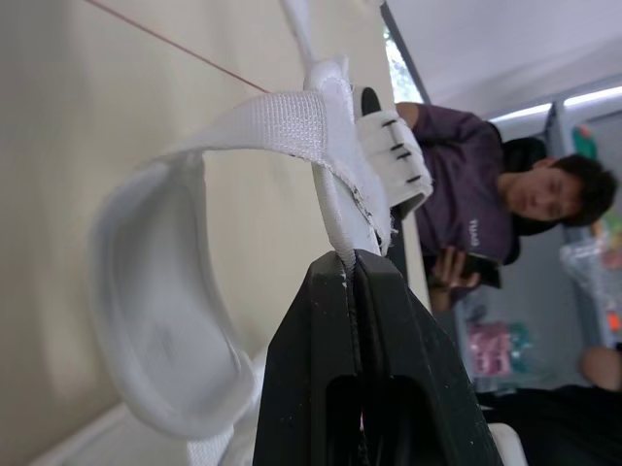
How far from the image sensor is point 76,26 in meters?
0.159

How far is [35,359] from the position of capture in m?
0.122

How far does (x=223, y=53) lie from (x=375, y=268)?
0.227 meters

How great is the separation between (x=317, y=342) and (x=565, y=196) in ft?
3.986

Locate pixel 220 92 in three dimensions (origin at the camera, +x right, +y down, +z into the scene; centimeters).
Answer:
(-5.8, -9.0, 24.1)

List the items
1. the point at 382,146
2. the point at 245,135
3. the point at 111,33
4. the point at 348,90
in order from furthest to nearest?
the point at 382,146 > the point at 111,33 > the point at 348,90 > the point at 245,135

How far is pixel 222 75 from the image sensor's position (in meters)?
0.247

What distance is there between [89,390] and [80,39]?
0.464 feet

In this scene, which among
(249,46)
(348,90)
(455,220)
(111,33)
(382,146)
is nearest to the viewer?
(348,90)

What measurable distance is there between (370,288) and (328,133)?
1.61 inches

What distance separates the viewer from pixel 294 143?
0.085m

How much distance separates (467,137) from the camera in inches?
42.60

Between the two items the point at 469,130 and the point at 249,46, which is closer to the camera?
the point at 249,46

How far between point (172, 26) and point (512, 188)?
3.515 ft

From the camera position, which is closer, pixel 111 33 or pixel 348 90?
pixel 348 90

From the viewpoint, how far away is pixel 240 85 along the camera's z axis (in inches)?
10.39

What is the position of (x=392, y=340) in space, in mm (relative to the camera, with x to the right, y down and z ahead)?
(13, 17, 62)

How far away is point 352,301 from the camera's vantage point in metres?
0.078

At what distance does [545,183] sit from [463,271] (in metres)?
0.404

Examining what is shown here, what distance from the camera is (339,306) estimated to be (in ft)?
0.229

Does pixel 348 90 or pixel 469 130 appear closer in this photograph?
pixel 348 90

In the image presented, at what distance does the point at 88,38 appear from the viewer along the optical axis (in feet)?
0.537

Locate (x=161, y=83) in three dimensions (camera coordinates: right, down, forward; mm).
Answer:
(-78, -79, 198)
